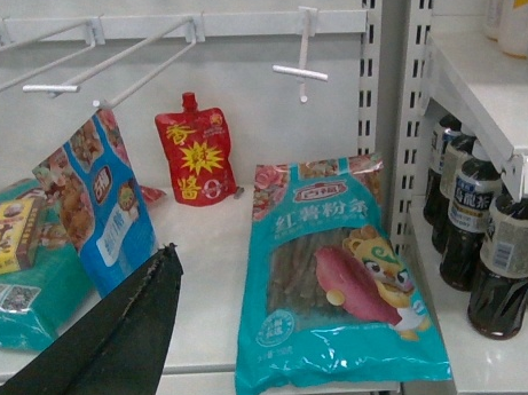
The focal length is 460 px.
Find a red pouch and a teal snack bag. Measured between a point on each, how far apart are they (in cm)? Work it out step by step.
Red pouch: at (194, 135), depth ≈ 65.4 cm
Teal snack bag: at (18, 309), depth ≈ 45.2 cm
Gap in the image plane ≈ 21.8 cm
Depth gap = 65.4 - 45.2 = 20.2 cm
Straight-line distance = √(gap in the image plane² + depth gap²) = √(21.8² + 20.2²) = 29.7 cm
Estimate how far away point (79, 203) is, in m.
0.401
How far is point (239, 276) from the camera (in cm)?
56.6
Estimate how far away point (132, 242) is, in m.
0.483
